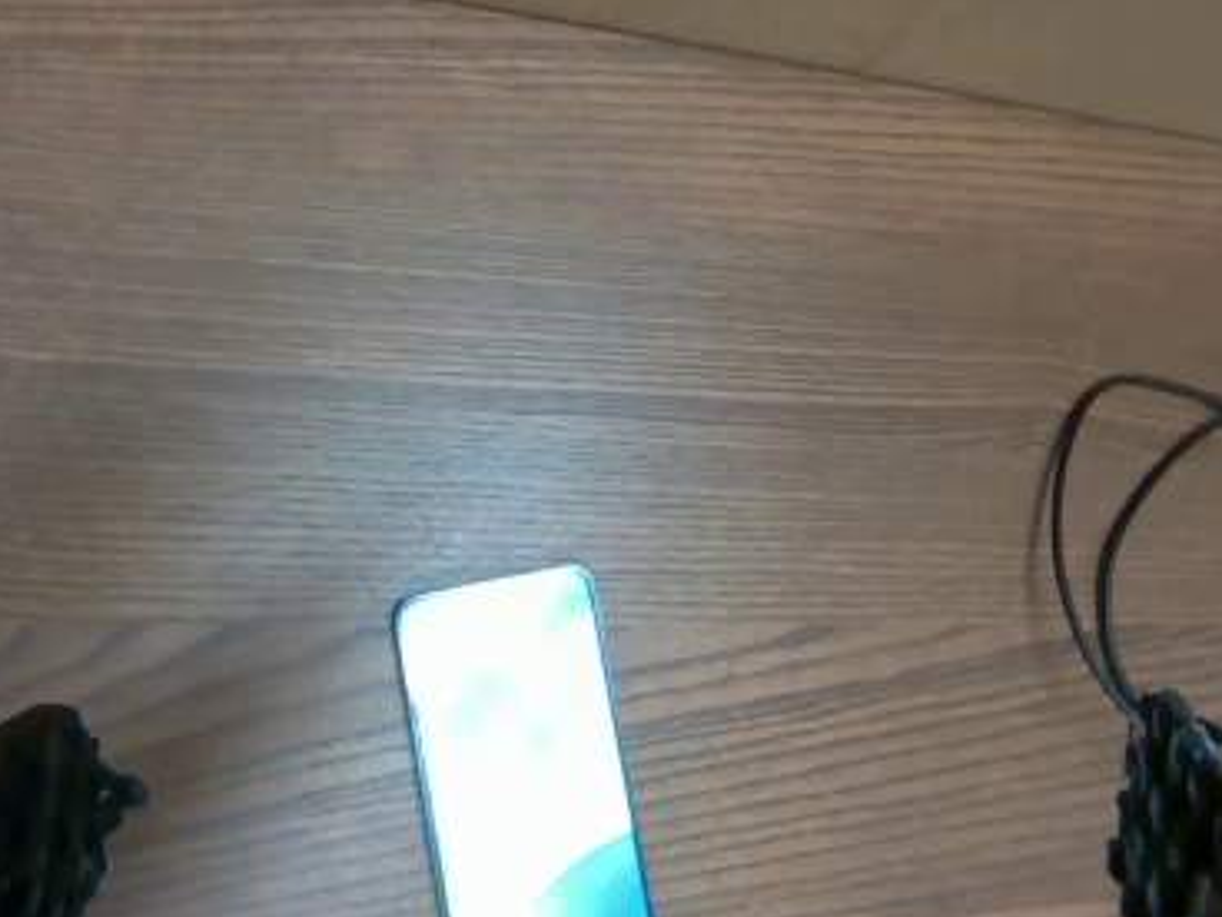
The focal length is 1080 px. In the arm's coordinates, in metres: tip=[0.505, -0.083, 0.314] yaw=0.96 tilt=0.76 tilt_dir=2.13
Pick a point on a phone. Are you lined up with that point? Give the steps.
Phone: at (536, 845)
Going straight down, the gripper lands at: (310, 660)
Gap right in the image ≈ 0.083 m
Gap up in the image ≈ -0.065 m
Image right, in the arm's axes = (cos(yaw), sin(yaw)) = (cos(0.96), sin(0.96)) = (0.574, 0.819)
Image up, in the arm's axes = (-sin(yaw), cos(yaw)) = (-0.819, 0.574)
Move = gap right · image right + gap up · image up = 0.083 · (0.574, 0.819) + (-0.065) · (-0.819, 0.574) = (0.101, 0.031) m
New position = tip + move = (0.505, -0.083) + (0.101, 0.031) = (0.606, -0.052) m
Distance to move = √(0.101² + 0.031²) = 0.106 m
Lined up (within 0.02 m)? 0.106 ≥ 0.02, so no
